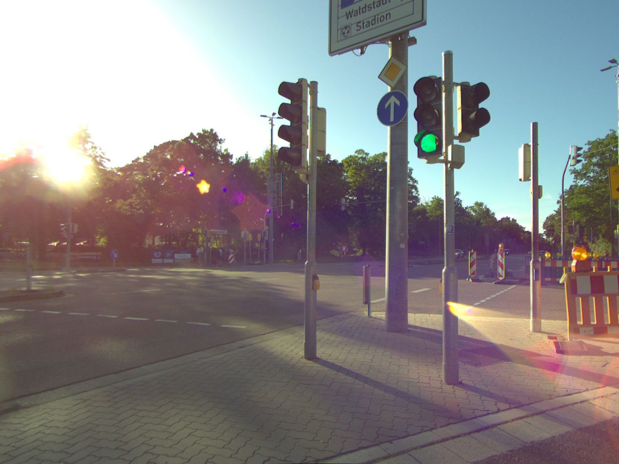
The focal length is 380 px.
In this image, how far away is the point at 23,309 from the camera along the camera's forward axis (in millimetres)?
8103

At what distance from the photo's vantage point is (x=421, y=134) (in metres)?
4.08

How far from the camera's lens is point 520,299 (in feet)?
33.1

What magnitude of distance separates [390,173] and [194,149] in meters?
54.2

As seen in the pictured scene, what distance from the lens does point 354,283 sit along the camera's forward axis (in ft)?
45.8

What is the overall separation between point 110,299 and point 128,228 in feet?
125

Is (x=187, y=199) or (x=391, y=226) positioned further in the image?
(x=187, y=199)

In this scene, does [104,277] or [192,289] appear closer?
[192,289]

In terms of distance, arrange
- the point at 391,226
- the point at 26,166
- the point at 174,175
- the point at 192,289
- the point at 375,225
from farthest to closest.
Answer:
the point at 375,225
the point at 174,175
the point at 26,166
the point at 192,289
the point at 391,226

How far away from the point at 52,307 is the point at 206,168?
157 ft

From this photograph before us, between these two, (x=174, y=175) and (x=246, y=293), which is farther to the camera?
(x=174, y=175)

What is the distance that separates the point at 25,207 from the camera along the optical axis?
43.1 m

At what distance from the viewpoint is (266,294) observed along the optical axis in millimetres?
10664

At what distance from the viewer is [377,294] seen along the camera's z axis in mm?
10993

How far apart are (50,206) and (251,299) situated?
140ft

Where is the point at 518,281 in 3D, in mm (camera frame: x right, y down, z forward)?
(8449, 1921, 15106)

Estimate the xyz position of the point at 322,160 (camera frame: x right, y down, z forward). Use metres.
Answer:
(2.32, -11.69, 64.75)

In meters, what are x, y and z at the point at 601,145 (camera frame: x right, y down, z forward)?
(43.21, -12.35, 55.20)

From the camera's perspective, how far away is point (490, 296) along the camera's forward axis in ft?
34.8

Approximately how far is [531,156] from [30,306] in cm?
1033

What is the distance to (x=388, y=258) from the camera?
6490mm

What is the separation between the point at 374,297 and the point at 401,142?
498cm

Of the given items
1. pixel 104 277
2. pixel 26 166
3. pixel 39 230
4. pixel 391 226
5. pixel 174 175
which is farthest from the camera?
pixel 174 175
